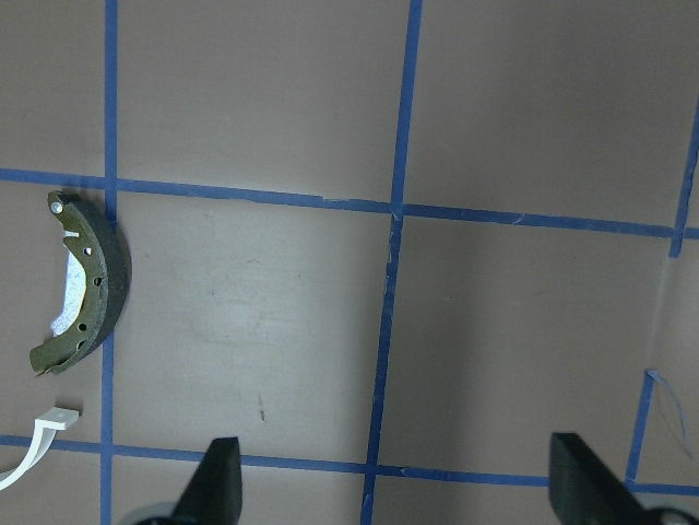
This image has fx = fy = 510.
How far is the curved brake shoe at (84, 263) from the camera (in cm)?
42.1
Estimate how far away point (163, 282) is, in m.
0.434
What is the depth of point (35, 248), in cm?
42.8
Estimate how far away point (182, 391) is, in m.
0.450
